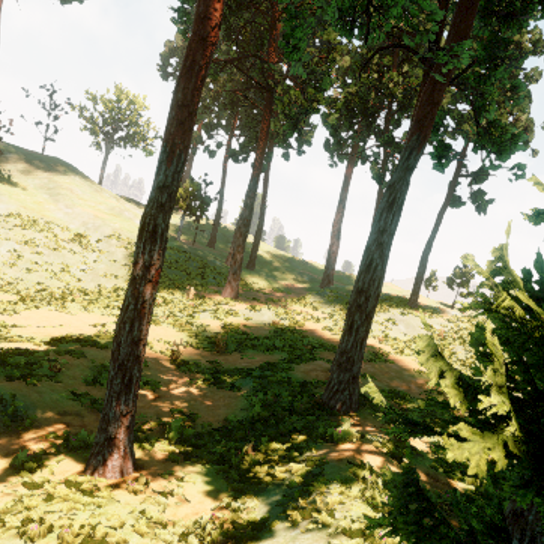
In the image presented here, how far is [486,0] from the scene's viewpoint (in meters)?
14.4

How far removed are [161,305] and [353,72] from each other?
20887mm

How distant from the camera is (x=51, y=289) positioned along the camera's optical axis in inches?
1197

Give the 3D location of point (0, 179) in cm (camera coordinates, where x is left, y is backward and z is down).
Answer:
(2187, -4385, -704)

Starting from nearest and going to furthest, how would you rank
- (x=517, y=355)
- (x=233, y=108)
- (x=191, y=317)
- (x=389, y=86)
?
(x=517, y=355), (x=191, y=317), (x=389, y=86), (x=233, y=108)

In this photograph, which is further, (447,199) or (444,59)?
(447,199)

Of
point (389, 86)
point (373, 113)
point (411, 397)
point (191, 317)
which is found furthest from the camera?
point (373, 113)

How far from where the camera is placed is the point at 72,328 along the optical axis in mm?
19540

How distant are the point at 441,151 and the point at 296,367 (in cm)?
967

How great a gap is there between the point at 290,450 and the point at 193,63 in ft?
25.1

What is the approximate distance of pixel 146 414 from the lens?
1272cm

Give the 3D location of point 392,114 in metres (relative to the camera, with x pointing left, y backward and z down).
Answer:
(-8.80, -35.42, -10.85)

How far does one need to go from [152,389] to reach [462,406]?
1333 centimetres

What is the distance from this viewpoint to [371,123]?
3731cm

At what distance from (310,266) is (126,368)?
5033 centimetres

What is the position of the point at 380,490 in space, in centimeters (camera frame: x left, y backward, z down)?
(-186, -759, 374)

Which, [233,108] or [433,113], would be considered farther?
[233,108]

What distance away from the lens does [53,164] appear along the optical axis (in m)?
52.0

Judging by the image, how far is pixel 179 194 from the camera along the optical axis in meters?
42.9

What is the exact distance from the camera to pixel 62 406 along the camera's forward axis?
39.4 feet

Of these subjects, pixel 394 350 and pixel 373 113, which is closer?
pixel 394 350

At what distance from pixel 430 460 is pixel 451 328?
69.9ft

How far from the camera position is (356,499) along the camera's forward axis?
752 cm
